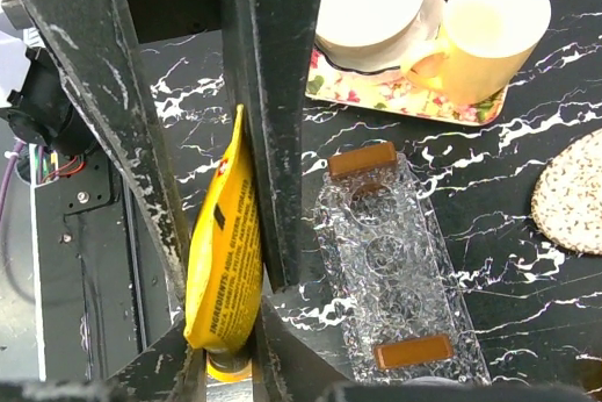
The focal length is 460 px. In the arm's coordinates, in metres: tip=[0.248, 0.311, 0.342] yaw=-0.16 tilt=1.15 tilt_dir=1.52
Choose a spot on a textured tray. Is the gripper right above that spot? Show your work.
Textured tray: pixel (333, 85)
Going straight down, the gripper lands at: (233, 307)
Offset right in the picture ≈ 0.033 m
Offset up in the picture ≈ 0.289 m
Picture right, in the arm's axes = (cos(yaw), sin(yaw)) = (cos(-0.16), sin(-0.16)) = (0.987, -0.159)
Picture up, in the arm's axes = (-sin(yaw), cos(yaw)) = (0.159, 0.987)
Move = offset right × picture right + offset up × picture up = 0.033 × (0.987, -0.159) + 0.289 × (0.159, 0.987) = (0.079, 0.280) m
Goal = tip + move = (0.248, 0.311) + (0.079, 0.280) = (0.327, 0.591) m
Length of the move = √(0.079² + 0.280²) = 0.291 m
Lined up (within 0.02 m)? 0.291 ≥ 0.02, so no
